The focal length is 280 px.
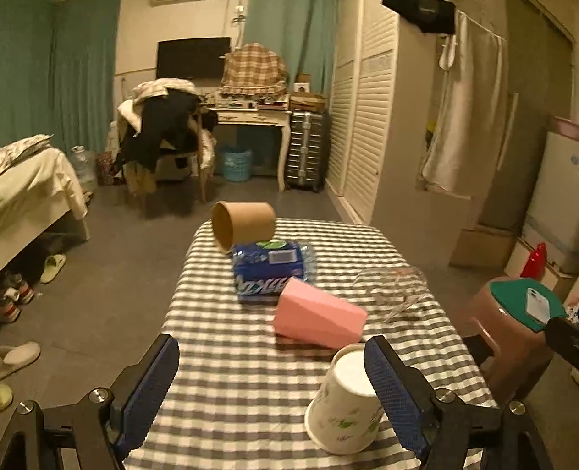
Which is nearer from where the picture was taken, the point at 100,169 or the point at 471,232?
the point at 471,232

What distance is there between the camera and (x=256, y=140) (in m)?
2.576

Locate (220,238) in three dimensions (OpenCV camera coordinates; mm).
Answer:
(-120, 5, 484)

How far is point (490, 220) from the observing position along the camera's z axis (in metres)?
1.487

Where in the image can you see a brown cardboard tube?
(240, 225)

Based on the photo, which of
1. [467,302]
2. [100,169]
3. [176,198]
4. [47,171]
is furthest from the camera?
[100,169]

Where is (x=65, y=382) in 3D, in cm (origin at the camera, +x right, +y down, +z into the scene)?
(-72.6, 46.0, 60.1)

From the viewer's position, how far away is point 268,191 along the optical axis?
2.401 m

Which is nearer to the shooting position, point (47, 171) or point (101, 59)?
point (47, 171)

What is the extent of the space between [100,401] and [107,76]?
3.445 m

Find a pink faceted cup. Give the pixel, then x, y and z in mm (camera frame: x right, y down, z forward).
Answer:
[318,317], at (31, 84, 281)

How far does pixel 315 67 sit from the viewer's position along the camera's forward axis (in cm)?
236.0

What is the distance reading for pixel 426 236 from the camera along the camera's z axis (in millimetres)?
1446

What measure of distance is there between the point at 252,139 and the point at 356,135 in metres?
1.114

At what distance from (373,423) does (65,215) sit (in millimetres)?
1800

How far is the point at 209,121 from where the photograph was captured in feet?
6.031

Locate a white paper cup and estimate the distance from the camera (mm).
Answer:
[346,404], 172 mm

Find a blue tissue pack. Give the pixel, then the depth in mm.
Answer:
[270, 271], 352 mm

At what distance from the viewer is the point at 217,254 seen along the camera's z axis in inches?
18.10

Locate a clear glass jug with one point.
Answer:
(396,289)

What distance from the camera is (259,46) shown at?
2205 mm

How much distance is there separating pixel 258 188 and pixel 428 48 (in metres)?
1.797

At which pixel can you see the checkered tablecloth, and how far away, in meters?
(245, 408), 0.219 meters
